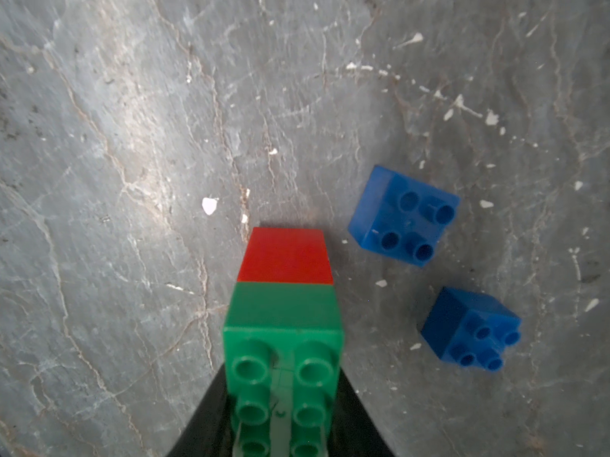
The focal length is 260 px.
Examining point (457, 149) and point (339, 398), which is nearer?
point (339, 398)

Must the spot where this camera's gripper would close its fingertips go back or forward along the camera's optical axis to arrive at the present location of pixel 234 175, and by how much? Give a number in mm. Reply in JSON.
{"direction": "forward", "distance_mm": 18}

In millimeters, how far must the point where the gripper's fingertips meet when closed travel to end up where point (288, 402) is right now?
28

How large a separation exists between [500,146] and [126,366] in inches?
8.68

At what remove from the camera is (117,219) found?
0.111 metres

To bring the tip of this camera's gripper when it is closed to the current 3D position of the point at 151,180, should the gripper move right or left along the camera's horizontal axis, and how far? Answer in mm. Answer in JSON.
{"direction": "left", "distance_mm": 60}

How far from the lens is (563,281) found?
0.157 m

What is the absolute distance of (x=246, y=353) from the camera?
0.201ft

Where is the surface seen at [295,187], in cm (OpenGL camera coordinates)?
(-0.5, 1.8, -11.8)

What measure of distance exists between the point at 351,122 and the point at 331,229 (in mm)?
46

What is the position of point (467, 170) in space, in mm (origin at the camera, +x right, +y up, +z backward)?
(75, 25, -127)

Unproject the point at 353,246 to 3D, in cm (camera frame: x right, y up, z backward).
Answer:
(2.4, -0.9, -13.2)

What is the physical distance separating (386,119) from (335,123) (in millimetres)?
22

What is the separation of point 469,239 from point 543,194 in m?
0.038

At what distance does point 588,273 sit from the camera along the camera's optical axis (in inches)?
6.17

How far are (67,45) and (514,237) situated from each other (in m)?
0.215

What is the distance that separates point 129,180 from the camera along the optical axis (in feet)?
0.350

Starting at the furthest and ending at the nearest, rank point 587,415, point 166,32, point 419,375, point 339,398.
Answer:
point 587,415 → point 419,375 → point 166,32 → point 339,398

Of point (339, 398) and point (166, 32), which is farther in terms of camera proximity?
point (166, 32)

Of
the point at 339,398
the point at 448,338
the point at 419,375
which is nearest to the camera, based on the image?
the point at 339,398

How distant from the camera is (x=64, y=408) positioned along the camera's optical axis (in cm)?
14.3

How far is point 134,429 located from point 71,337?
0.073m

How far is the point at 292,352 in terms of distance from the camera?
0.065 m

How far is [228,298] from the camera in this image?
0.435ft

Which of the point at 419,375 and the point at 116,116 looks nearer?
the point at 116,116

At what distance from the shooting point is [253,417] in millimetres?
66

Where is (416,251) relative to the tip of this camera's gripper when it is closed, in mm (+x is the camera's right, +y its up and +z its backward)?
(55, 42, -19)
